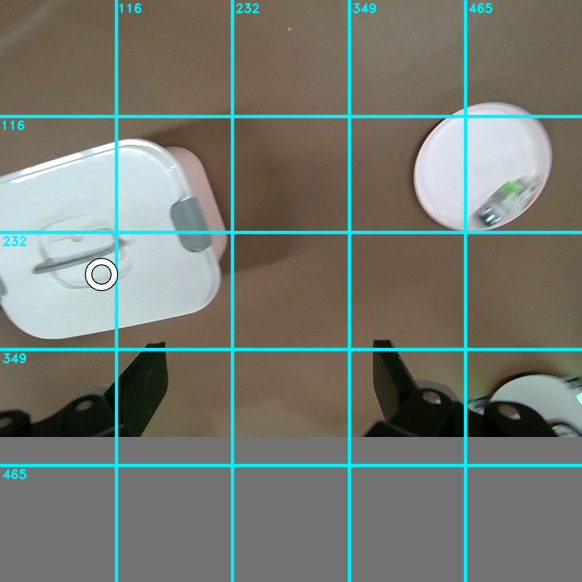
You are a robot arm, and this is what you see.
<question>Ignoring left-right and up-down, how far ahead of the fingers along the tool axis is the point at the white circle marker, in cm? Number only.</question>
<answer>30.5</answer>
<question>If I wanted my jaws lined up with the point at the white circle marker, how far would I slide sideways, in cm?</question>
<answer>left by 24.4</answer>
